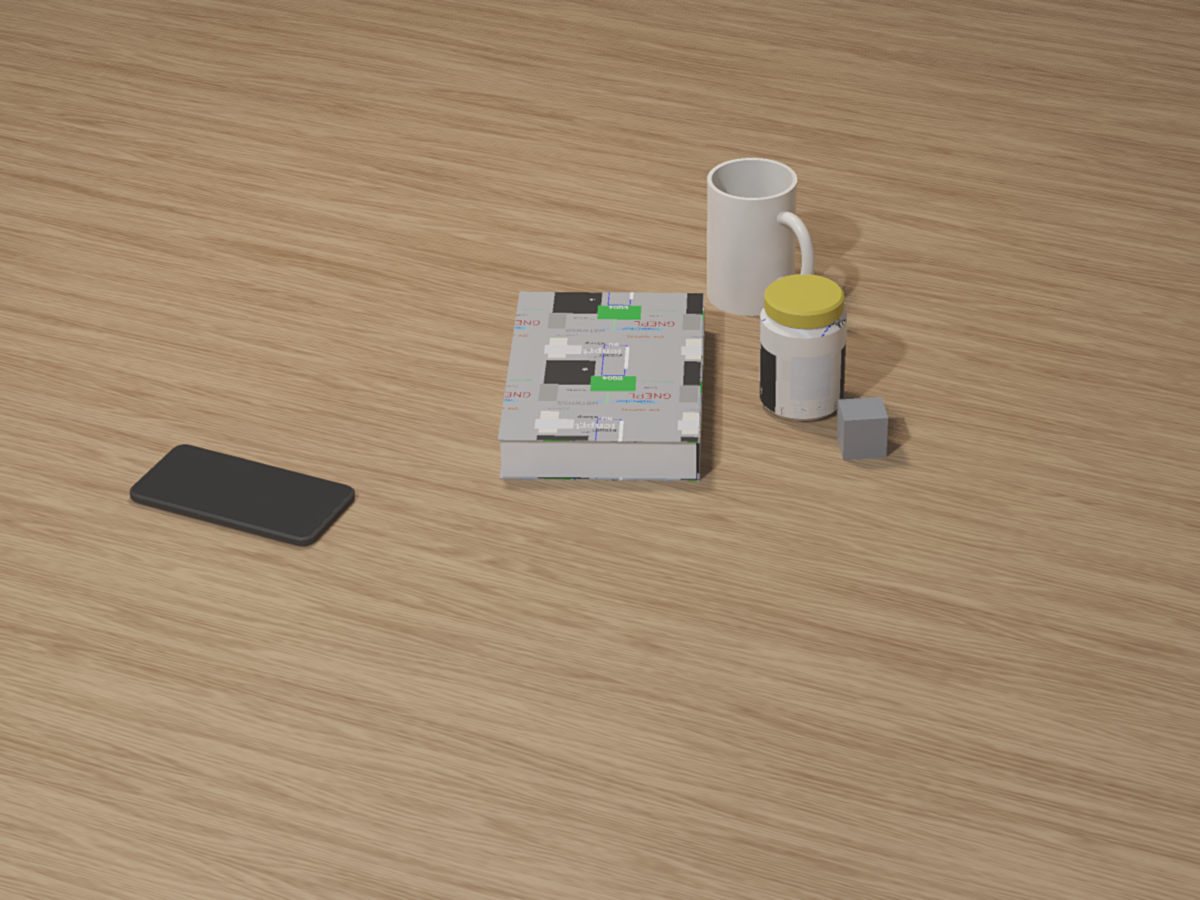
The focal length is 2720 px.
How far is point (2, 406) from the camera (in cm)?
207.8
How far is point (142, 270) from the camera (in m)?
2.25
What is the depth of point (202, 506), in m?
1.95
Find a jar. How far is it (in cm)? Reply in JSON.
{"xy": [802, 347], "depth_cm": 199.7}
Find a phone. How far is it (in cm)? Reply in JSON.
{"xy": [243, 494], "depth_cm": 195.8}
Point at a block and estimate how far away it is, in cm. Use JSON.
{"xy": [862, 428], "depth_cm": 198.0}
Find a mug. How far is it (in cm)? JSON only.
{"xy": [752, 232], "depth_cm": 212.8}
